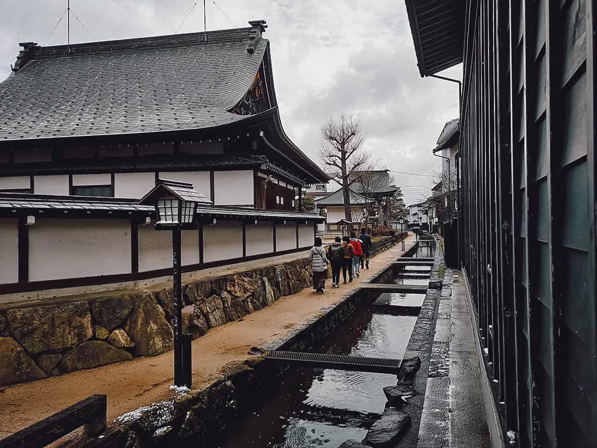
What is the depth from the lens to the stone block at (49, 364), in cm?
602.7
